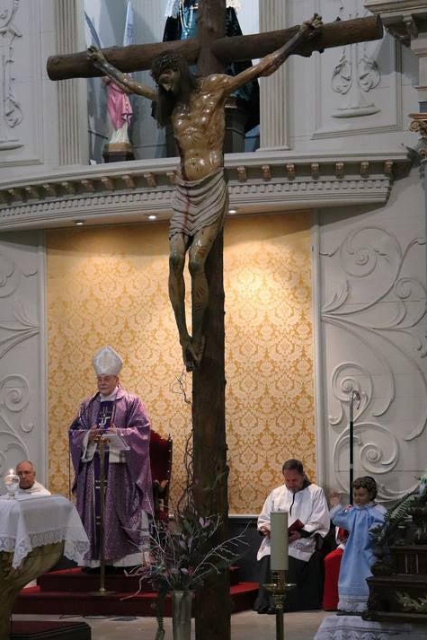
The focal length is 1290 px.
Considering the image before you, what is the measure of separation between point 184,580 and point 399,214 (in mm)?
5018

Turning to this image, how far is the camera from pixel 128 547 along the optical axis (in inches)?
449

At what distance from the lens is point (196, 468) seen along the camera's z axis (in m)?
7.86

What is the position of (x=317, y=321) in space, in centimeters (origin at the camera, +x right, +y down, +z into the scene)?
(97, 2, 1195)

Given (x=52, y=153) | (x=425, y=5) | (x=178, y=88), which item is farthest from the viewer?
(x=52, y=153)

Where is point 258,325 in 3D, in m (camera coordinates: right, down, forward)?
(0.43, 0.05, 12.28)

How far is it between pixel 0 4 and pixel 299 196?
392 cm

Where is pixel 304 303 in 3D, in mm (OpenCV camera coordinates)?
(851, -152, 12107)

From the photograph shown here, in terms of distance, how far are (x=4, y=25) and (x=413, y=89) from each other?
4.31 m

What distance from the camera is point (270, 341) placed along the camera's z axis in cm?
1221

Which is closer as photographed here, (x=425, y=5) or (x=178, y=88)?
(x=178, y=88)

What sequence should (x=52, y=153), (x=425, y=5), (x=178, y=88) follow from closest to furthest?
(x=178, y=88) < (x=425, y=5) < (x=52, y=153)

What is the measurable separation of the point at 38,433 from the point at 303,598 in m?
3.43

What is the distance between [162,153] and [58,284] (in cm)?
175

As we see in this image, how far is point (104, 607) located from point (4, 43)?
5.82 m

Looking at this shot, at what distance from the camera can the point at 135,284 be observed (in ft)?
42.0

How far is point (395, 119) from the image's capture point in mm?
11569

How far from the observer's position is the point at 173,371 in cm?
1258

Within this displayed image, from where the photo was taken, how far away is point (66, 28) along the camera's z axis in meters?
12.7

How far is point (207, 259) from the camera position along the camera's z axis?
792 cm

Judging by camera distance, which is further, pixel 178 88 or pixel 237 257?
pixel 237 257

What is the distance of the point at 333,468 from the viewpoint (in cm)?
1175

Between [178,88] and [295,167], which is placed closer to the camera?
[178,88]
